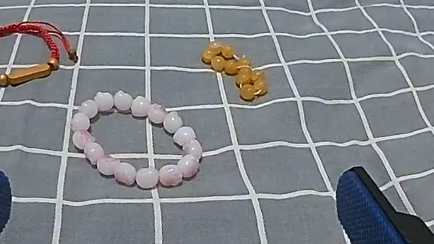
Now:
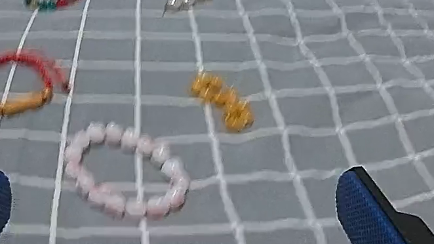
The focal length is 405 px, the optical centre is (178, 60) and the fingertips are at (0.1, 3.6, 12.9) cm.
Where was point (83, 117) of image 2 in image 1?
[91, 86]
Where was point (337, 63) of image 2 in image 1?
[350, 35]
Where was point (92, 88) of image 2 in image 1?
[100, 58]
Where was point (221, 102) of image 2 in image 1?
[234, 71]
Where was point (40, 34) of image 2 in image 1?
[46, 5]
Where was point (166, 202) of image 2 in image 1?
[179, 171]
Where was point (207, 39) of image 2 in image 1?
[218, 10]
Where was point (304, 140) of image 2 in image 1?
[320, 109]
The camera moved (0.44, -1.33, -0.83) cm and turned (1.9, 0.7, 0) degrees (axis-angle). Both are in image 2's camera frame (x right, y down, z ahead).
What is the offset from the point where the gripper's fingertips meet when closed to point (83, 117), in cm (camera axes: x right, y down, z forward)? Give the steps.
Same point in image 1: (91, 86)
Lens distortion: too large to triangulate
Depth by eye: about 27.0 cm
Right of the camera: about -6.5 cm
Down from the camera: about 3.9 cm
From the fingertips = (right, down, depth) - fingertips = (-6.5, 3.9, 27.0) - (0.1, 3.6, 12.9) = (-6.6, 0.3, 14.1) cm
Between the fingers? no
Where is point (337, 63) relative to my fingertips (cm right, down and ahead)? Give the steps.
Same point in image 1: (350, 35)
Lens distortion: too large to triangulate
Depth by eye: about 32.7 cm
Right of the camera: about 13.6 cm
Down from the camera: about 0.3 cm
From the fingertips = (right, down, depth) - fingertips = (13.6, 0.3, 32.7) - (0.1, 3.6, 12.9) = (13.5, -3.3, 19.8) cm
Between the fingers? no
